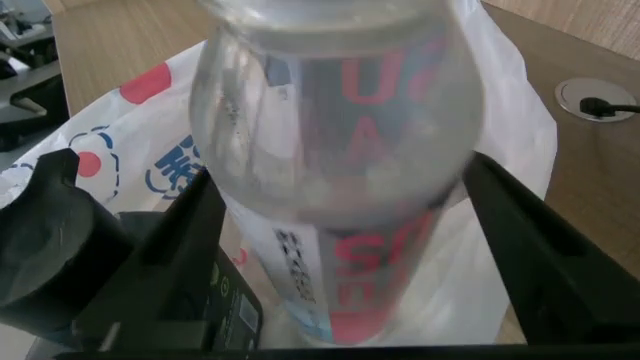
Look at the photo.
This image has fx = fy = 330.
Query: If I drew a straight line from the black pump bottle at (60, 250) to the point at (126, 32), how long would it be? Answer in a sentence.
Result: They're about 472mm apart.
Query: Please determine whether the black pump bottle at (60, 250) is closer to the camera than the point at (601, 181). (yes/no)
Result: Yes
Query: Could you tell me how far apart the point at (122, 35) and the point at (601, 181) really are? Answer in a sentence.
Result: My estimate is 541mm.
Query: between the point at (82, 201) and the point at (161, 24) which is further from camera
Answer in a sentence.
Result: The point at (161, 24) is further away.
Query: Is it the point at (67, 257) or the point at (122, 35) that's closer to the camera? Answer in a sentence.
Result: It's the point at (67, 257).
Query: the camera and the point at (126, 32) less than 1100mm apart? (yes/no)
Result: Yes
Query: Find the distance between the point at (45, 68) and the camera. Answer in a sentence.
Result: It's about 976mm away.
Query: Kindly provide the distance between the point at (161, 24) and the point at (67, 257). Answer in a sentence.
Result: The distance is about 474mm.
